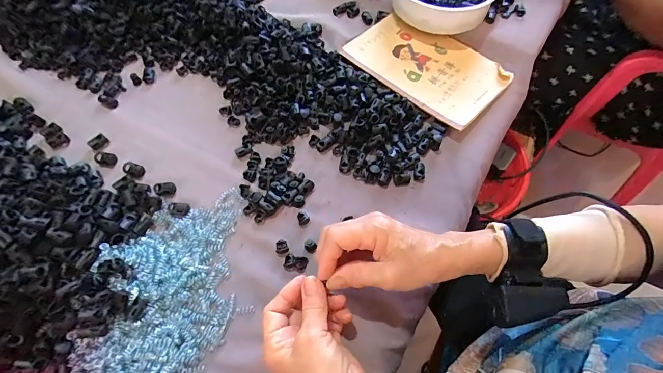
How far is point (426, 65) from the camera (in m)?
0.475
